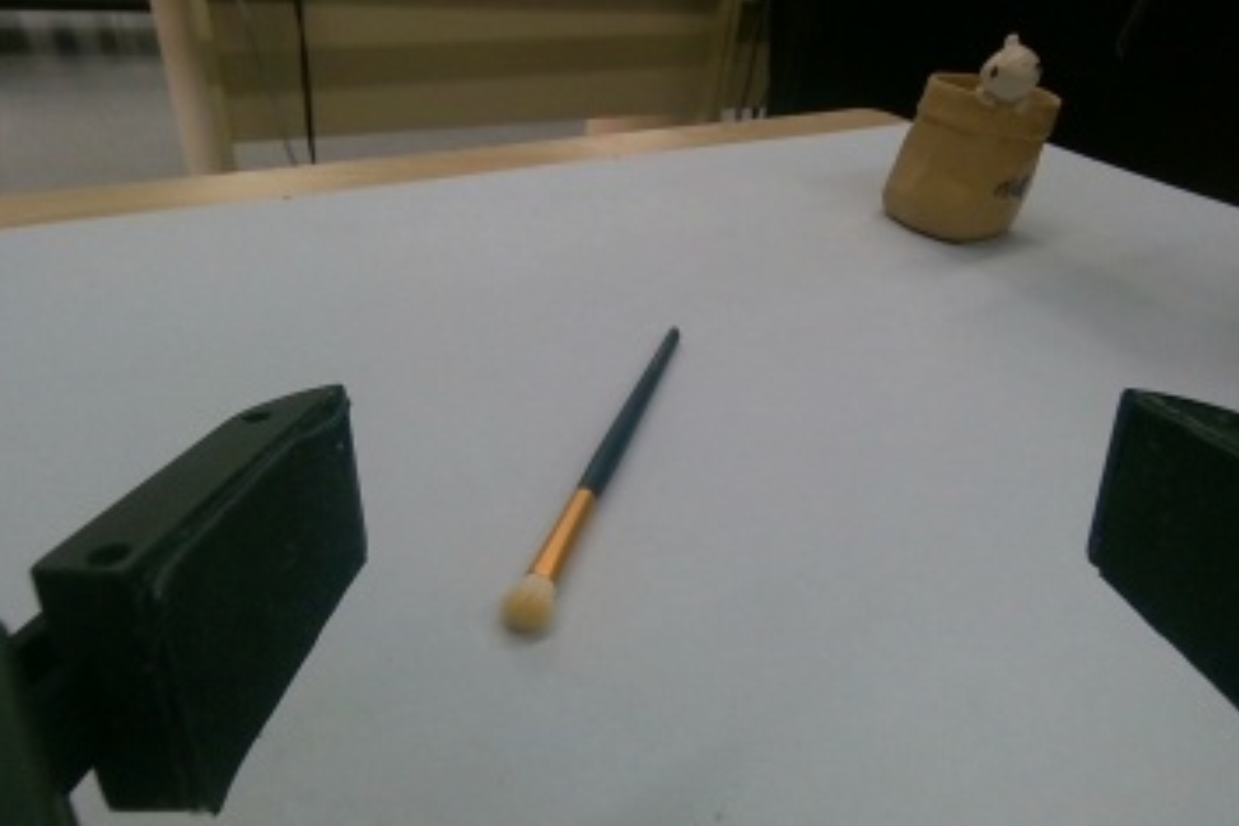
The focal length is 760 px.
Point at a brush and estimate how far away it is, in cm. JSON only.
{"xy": [530, 596], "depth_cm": 18.2}
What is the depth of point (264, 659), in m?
0.072
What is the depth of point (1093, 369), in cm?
32.9
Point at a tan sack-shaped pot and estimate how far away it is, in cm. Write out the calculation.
Location: (974, 138)
Endpoints: (936, 237), (990, 101)
Apparent size = sqrt((990 - 936)^2 + (237 - 101)^2) = 146 px
Real size: about 7.4 cm
Distance = focal length * real size / apparent size = 760 * 7.4 / 146 = 38.5 cm
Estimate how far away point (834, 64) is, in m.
1.492
